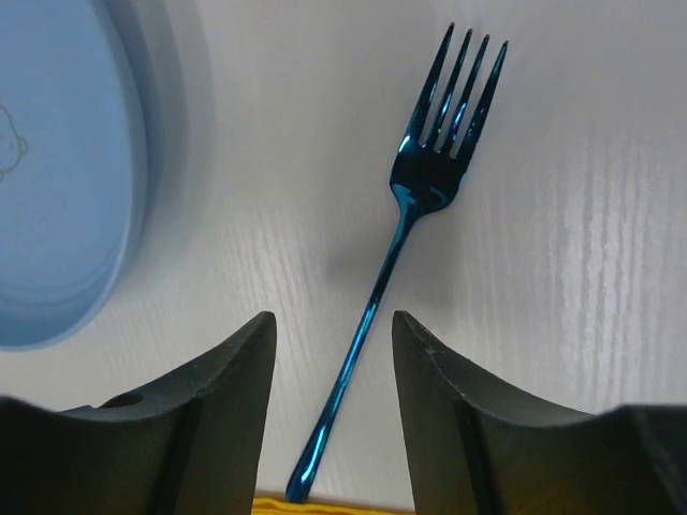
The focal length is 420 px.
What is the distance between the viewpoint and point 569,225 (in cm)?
13.7

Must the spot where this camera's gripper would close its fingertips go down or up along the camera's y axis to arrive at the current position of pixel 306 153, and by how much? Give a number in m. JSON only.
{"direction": "up", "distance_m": 0.060}

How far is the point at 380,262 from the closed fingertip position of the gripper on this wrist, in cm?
2.8

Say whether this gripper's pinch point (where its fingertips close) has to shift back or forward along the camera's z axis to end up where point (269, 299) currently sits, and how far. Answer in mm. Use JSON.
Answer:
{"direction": "forward", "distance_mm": 29}

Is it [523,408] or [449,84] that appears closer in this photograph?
[523,408]

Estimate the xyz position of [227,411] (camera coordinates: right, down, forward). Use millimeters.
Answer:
(-23, 30, 84)

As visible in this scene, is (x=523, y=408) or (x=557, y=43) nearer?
(x=523, y=408)

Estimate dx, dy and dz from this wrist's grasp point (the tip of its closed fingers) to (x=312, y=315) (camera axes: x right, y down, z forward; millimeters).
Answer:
(-9, 3, 25)

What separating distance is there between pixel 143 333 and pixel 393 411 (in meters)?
0.125

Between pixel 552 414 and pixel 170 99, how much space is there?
0.166 metres

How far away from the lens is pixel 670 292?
0.134m

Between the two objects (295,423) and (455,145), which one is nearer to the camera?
(455,145)

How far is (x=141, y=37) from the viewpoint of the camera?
159mm

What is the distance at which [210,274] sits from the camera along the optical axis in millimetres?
182

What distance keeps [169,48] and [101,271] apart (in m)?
0.100

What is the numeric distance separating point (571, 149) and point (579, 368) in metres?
0.077

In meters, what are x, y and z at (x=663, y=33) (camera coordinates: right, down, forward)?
(0.090, -0.064, 0.117)

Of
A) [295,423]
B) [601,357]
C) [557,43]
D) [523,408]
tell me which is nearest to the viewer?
[523,408]

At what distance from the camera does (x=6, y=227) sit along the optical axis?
0.666 feet

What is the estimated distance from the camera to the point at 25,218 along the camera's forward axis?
198mm

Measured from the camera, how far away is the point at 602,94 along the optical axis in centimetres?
12.5

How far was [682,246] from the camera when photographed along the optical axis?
130 mm

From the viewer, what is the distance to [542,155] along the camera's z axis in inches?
5.26

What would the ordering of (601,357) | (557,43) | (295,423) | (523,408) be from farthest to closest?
(295,423), (601,357), (557,43), (523,408)

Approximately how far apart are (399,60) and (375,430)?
147 mm

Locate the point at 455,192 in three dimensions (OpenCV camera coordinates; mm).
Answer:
(38, -23, 142)

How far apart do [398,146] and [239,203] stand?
2.64 inches
